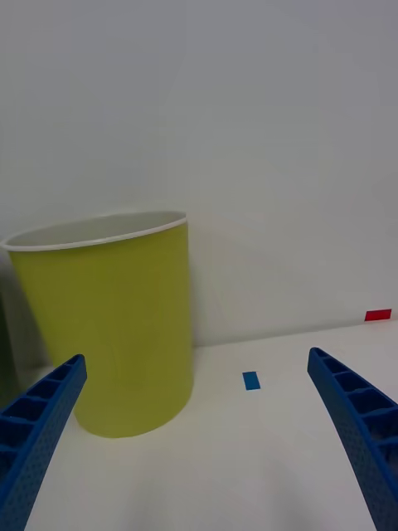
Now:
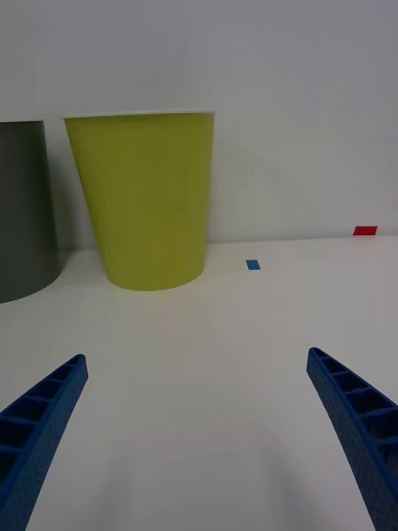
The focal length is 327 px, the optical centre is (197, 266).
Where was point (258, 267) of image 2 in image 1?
[257, 385]
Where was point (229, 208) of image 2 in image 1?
[219, 305]
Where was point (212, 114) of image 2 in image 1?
[184, 223]
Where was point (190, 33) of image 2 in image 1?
[158, 130]
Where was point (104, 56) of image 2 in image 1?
[65, 161]
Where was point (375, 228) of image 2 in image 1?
[389, 311]
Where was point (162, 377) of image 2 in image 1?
out of view
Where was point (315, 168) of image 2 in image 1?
[312, 255]
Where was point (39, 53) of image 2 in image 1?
out of view
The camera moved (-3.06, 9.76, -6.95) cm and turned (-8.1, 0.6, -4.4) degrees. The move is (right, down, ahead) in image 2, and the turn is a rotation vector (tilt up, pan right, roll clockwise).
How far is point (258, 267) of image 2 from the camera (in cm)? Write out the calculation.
Match in image 1: (257, 385)
Lens distortion: small
Without the rotation = (257, 385) rotated by (8.1, -0.6, 4.4) degrees = (244, 339)
Shift in y = 339 - 267 = 72 px
Pixels from centre = 339 - 266 = 73 px
Depth = (focal length · move down - pixels from centre · move ahead) / shift = (327 · 9.76 - 73 · (-6.95)) / 72 = (3191.52 - (-507.35)) / 72 = 3698.87 / 72 = 51.4 cm
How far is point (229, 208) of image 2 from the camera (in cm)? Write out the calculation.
Match in image 1: (219, 305)
Lens distortion: small
Without the rotation = (219, 305) rotated by (8.1, -0.6, 4.4) degrees = (214, 260)
Shift in y = 260 - 208 = 52 px
Pixels from centre = 260 - 266 = -6 px
Depth = (focal length · move down - pixels from centre · move ahead) / shift = (327 · 9.76 - (-6) · (-6.95)) / 52 = (3191.52 - 41.7) / 52 = 3149.82 / 52 = 60.6 cm
